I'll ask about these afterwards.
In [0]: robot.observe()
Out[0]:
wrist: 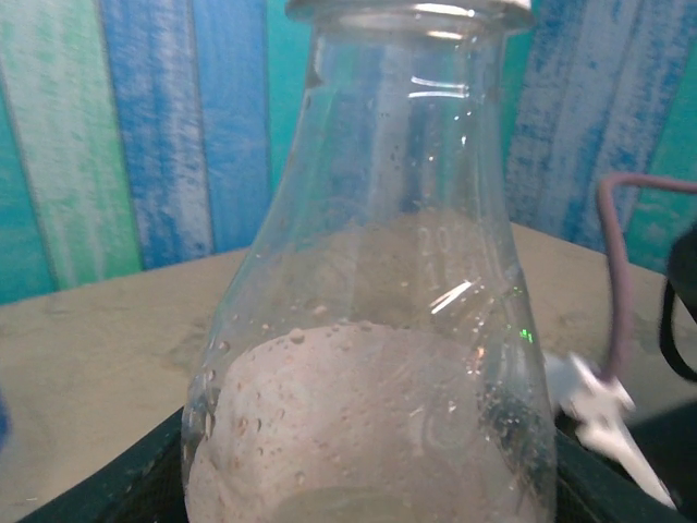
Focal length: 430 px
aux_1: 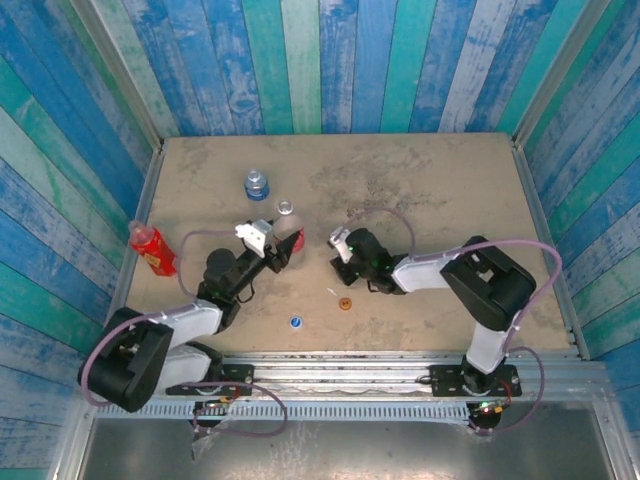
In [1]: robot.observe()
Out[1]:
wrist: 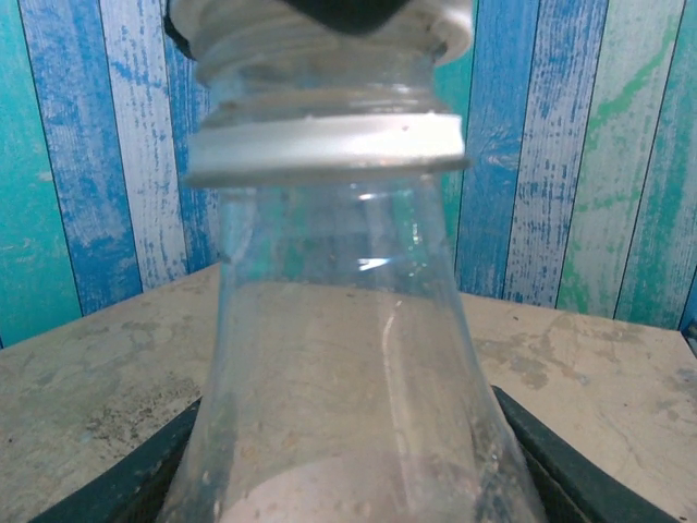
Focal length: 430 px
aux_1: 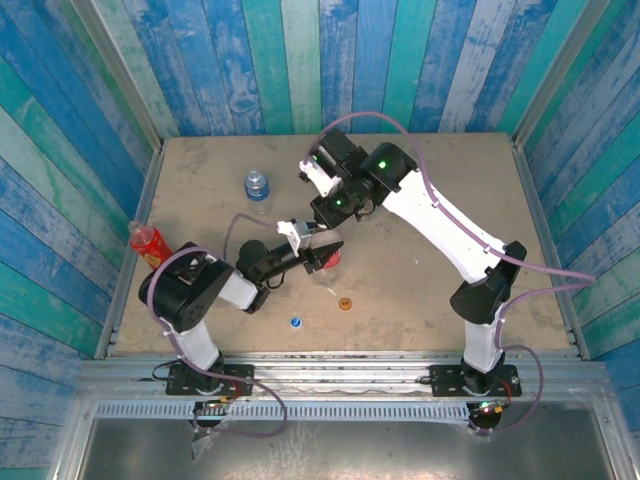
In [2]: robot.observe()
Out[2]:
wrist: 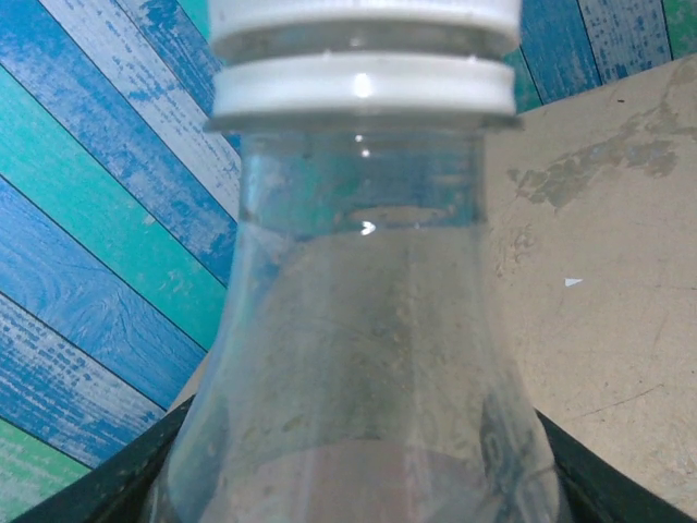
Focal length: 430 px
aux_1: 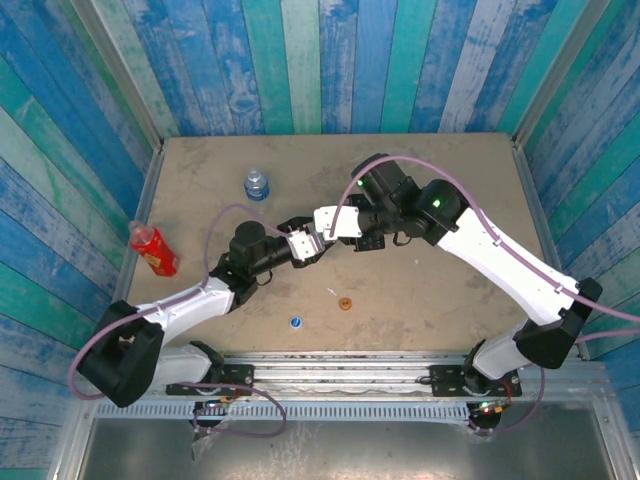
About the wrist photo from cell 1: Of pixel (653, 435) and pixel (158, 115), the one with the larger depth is pixel (158, 115).
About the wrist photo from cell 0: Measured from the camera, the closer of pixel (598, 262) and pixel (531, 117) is pixel (598, 262).
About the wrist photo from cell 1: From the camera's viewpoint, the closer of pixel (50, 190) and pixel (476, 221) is pixel (50, 190).
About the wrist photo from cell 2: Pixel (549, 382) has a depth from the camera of 29 cm.
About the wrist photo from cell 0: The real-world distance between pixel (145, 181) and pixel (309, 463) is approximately 52 cm.
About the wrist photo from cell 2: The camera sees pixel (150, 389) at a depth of 56 cm.
